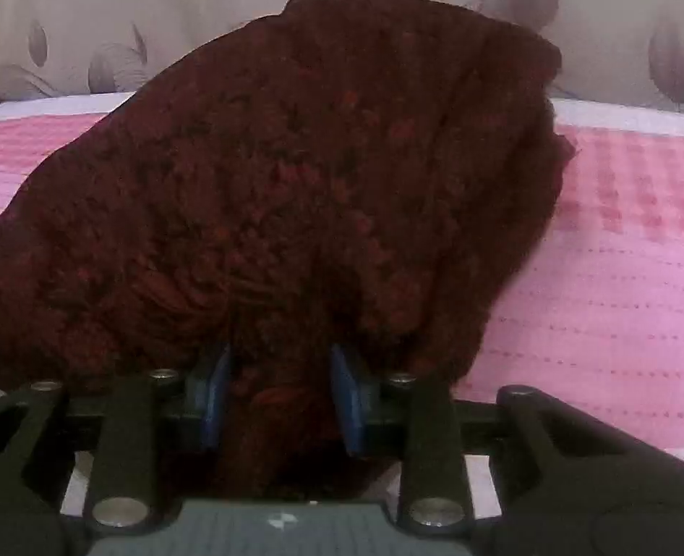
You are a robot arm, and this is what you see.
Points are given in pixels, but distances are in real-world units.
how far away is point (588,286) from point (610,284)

11 millimetres

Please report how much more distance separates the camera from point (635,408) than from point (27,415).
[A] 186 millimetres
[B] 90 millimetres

[B] 90 millimetres

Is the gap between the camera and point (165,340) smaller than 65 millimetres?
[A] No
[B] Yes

[A] No

